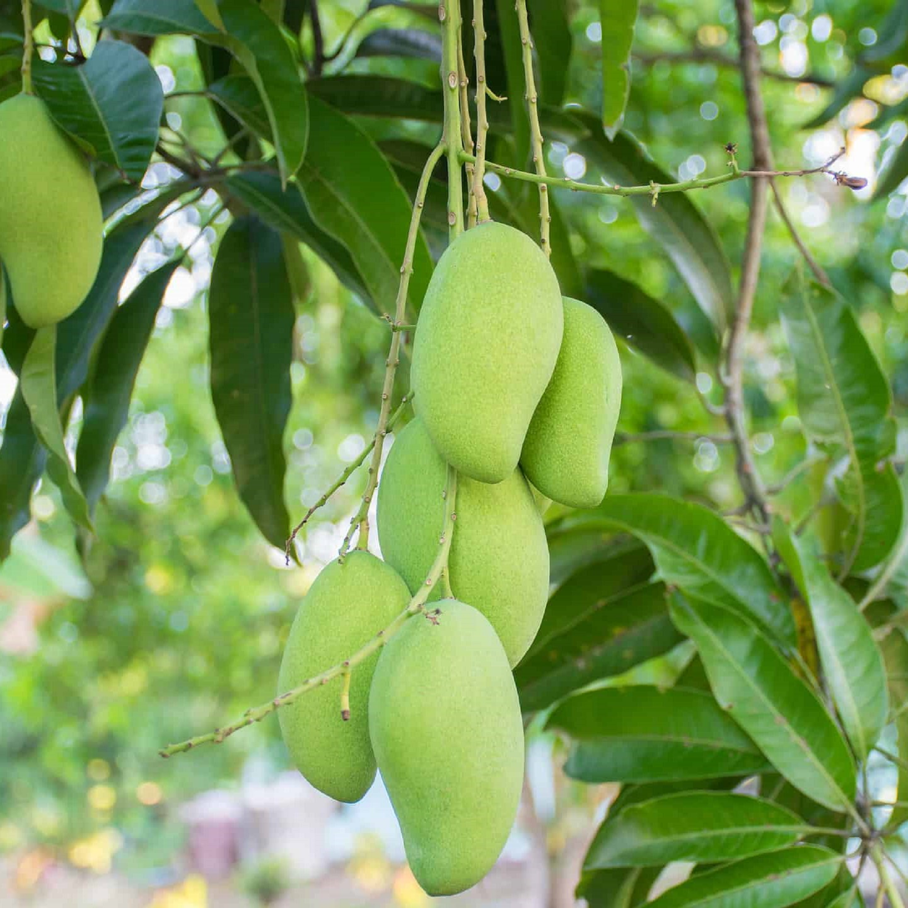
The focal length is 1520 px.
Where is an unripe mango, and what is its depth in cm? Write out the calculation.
Location: (447, 743)
Edges: (442, 599), (458, 890)
Size in pixels = sqrt((458 - 442)**2 + (890 - 599)**2) = 291 px
Real size ~ 11.7 cm
Distance from the camera = focal length * real size / size in pixels = 1520 * 11.7 / 291 = 61.1 cm
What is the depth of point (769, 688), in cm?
100.8
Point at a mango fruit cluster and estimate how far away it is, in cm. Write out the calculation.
Location: (464, 644)
Edges: (418, 880), (532, 245)
Size in pixels = sqrt((532 - 418)**2 + (880 - 245)**2) = 645 px
Real size ~ 27.3 cm
Distance from the camera = focal length * real size / size in pixels = 1520 * 27.3 / 645 = 64.3 cm
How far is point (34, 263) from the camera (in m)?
0.83
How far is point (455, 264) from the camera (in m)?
0.64
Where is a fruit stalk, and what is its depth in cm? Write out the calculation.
Location: (393, 358)
Edges: (342, 555), (433, 148)
Size in pixels = sqrt((433 - 342)**2 + (555 - 148)**2) = 417 px
Real size ~ 19.0 cm
Distance from the camera = focal length * real size / size in pixels = 1520 * 19.0 / 417 = 69.3 cm
